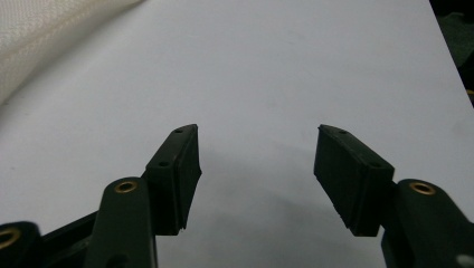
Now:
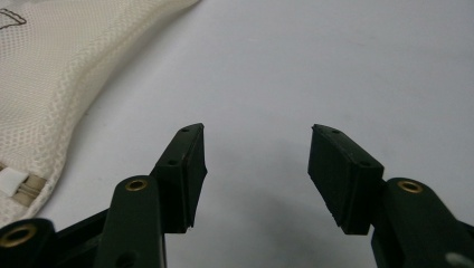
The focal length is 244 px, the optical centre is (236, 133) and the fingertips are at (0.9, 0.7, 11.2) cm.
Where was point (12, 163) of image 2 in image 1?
out of view
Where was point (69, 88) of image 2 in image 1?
out of view
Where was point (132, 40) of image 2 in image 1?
[64, 30]
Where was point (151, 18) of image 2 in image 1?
[87, 9]
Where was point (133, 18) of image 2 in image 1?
[65, 7]
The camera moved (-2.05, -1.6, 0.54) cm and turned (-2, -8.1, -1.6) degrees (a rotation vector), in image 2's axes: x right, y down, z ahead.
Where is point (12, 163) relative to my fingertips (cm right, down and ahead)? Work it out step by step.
In image 1: out of view, so can't triangulate
Depth ≈ 14.7 cm
Right of the camera = (x − centre x) × depth / focal length = (12 − 236) × 14.7 / 244 = -13.5 cm
Down from the camera = (y − centre y) × depth / focal length = (163 − 133) × 14.7 / 244 = 1.8 cm
From the fingertips = (right, down, depth) − fingertips = (-13.5, 1.8, 14.7) − (0.9, 0.7, 11.2) = (-14.4, 1.1, 3.5) cm
If I closed now, would that point be between the fingertips? no
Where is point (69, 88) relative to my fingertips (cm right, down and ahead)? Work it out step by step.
In image 1: out of view, so can't triangulate
Depth ≈ 17.8 cm
Right of the camera = (x − centre x) × depth / focal length = (69 − 236) × 17.8 / 244 = -12.2 cm
Down from the camera = (y − centre y) × depth / focal length = (88 − 133) × 17.8 / 244 = -3.3 cm
From the fingertips = (right, down, depth) − fingertips = (-12.2, -3.3, 17.8) − (0.9, 0.7, 11.2) = (-13.1, -4.0, 6.6) cm
If I closed now, would that point be between the fingertips? no
